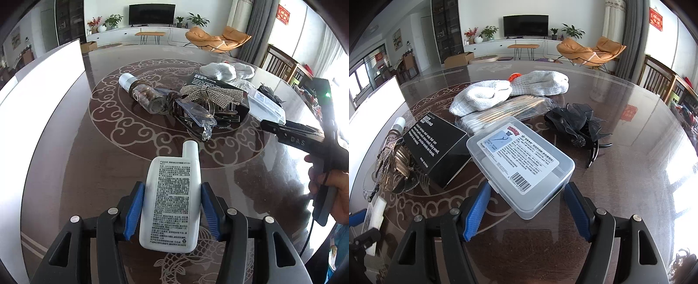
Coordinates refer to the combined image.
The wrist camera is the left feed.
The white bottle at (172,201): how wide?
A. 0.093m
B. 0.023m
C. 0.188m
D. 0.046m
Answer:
D
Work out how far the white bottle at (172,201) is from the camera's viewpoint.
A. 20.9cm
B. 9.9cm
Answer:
B
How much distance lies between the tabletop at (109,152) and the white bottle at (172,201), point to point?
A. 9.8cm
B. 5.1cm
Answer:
A
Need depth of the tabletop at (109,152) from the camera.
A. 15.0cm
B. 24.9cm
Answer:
A
